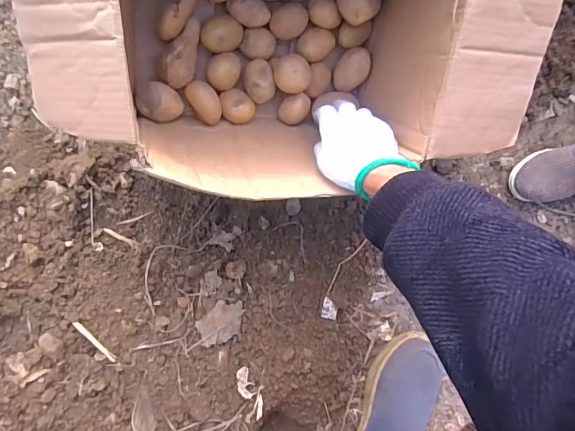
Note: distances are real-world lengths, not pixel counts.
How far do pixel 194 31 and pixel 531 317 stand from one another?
50.6 cm

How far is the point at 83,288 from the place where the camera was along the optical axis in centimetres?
56.4

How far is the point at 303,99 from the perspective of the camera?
0.612 m

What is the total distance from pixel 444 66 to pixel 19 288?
23.70 inches

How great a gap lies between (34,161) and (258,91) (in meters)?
0.334

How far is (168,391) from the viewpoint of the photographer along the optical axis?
58.5 cm

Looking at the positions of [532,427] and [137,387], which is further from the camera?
[137,387]

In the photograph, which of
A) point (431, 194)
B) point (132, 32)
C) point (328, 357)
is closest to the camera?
point (431, 194)

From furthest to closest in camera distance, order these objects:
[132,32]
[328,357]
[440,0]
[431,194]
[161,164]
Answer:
[328,357] → [132,32] → [440,0] → [161,164] → [431,194]

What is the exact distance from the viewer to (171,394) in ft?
1.918

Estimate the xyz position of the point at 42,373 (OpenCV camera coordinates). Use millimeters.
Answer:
(-334, 215, 544)

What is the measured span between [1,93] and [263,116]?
377mm

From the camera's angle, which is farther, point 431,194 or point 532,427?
point 431,194

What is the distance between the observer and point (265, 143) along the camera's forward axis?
0.590 m

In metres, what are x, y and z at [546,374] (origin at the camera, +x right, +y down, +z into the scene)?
(0.148, 0.091, 0.249)

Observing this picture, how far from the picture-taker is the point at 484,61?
447 millimetres

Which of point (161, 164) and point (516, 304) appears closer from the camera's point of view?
point (516, 304)

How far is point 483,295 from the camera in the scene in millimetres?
292

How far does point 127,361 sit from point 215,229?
22.5 centimetres

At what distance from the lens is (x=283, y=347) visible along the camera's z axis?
60.8cm

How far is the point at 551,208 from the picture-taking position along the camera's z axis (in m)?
0.759

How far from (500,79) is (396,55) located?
147mm

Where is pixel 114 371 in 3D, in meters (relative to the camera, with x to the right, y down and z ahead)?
(-0.243, 0.219, 0.567)
